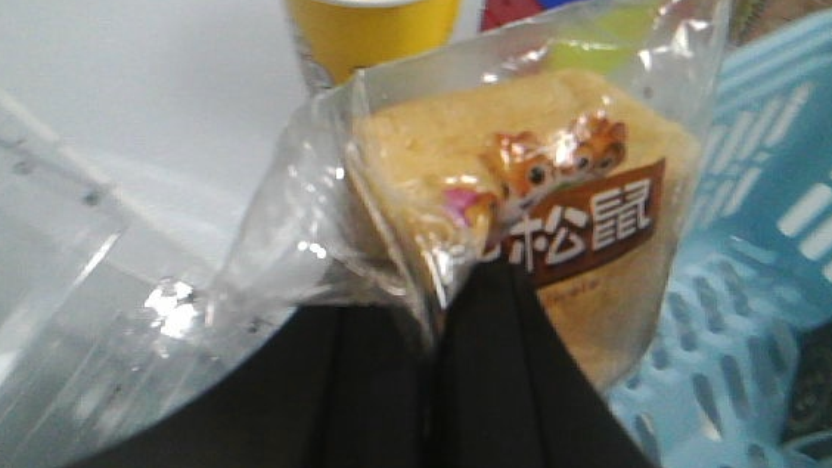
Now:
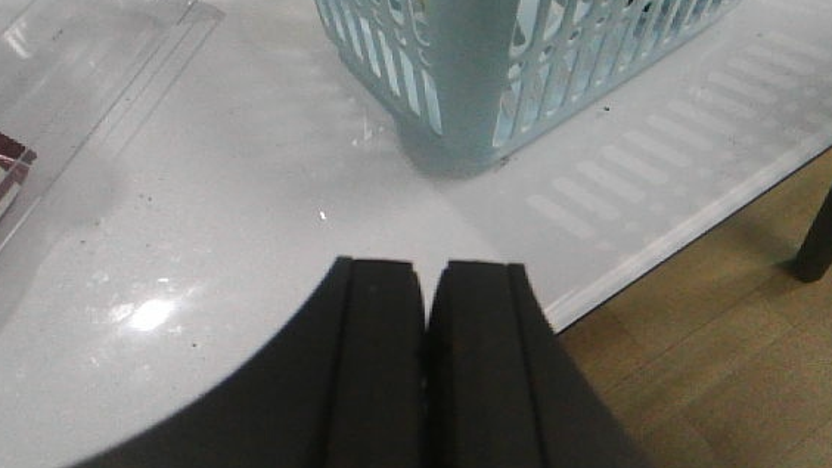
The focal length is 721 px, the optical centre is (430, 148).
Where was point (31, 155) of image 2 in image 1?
out of view
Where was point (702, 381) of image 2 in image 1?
out of view
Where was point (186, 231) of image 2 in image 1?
out of view
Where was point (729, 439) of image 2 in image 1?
out of view
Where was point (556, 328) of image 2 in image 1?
out of view
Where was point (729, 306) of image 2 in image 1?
out of view
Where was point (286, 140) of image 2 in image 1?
out of view
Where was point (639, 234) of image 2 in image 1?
out of view
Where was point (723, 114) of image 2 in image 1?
out of view
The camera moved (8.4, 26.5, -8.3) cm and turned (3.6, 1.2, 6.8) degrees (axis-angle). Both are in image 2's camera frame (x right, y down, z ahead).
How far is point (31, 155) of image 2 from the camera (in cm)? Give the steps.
Match in image 1: out of view, so can't triangulate
Depth by eye ≈ 41.9 cm
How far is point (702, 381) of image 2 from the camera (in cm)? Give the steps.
Match in image 1: out of view, so can't triangulate
Depth by eye ≈ 109.2 cm
